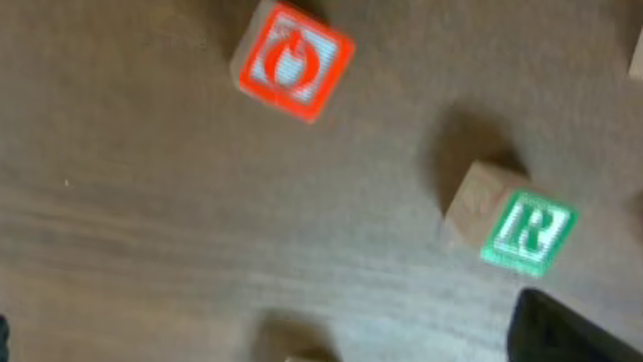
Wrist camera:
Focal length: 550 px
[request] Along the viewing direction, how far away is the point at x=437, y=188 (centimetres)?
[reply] About 24.0 centimeters
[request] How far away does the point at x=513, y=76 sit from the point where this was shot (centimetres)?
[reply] About 22.7 centimeters
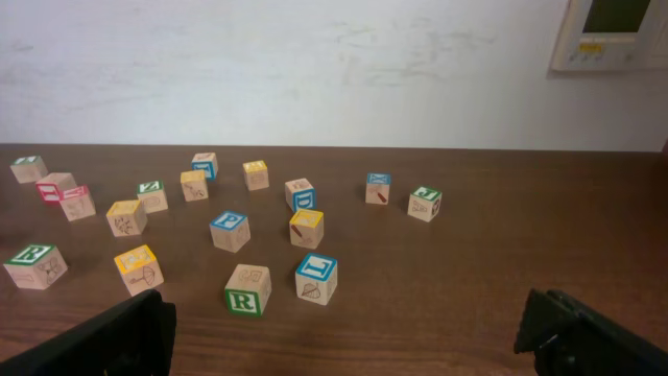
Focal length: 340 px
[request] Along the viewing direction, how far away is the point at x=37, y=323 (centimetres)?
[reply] About 29.2 centimeters
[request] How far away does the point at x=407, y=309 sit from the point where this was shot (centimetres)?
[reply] About 30.5 centimeters
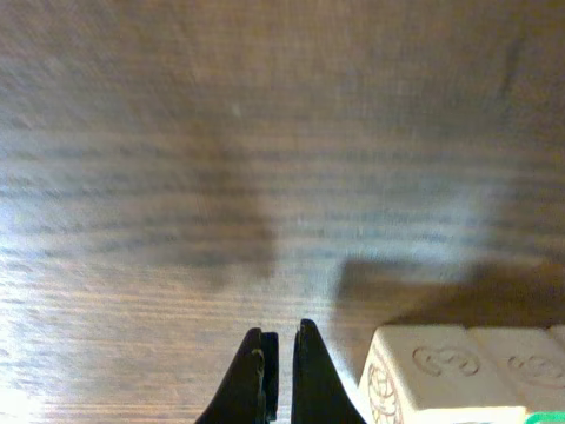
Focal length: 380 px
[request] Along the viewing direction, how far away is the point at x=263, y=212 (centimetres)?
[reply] About 9.9 centimeters
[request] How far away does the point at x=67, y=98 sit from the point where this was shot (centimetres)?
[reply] About 8.1 centimeters
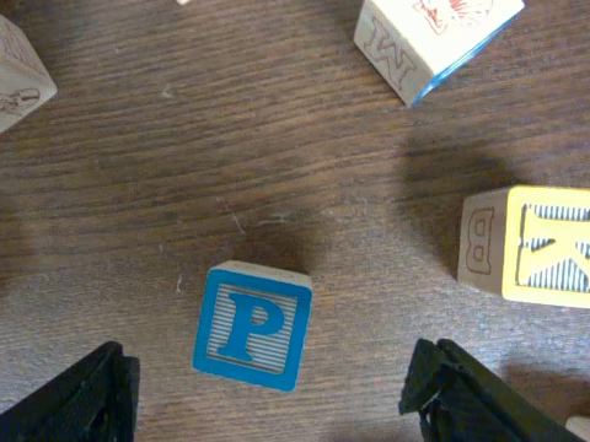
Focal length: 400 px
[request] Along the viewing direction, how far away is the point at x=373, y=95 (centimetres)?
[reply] About 14.5 centimeters
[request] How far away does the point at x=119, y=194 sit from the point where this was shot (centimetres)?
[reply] About 14.4 centimeters
